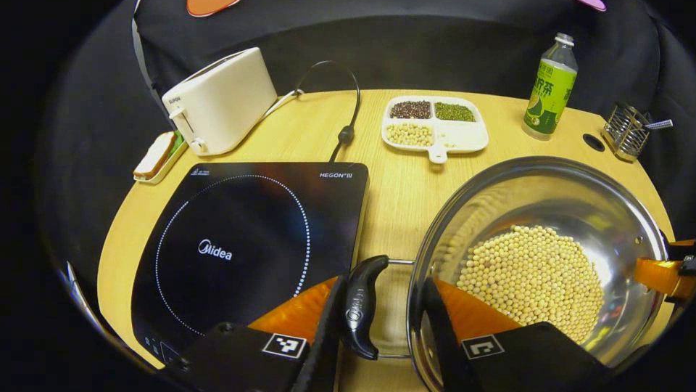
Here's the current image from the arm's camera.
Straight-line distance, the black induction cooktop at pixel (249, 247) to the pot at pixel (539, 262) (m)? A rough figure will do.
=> Going straight from the black induction cooktop at pixel (249, 247) to the pot at pixel (539, 262) covers 0.26 m.
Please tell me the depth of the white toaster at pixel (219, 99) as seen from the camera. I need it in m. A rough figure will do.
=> Measured from the camera, the white toaster at pixel (219, 99) is 0.30 m away.
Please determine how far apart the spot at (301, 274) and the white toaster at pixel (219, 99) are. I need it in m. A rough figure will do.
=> The real-world distance between the spot at (301, 274) and the white toaster at pixel (219, 99) is approximately 0.32 m.
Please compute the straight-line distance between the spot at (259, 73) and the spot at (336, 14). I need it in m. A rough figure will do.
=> The real-world distance between the spot at (259, 73) and the spot at (336, 14) is approximately 0.22 m.
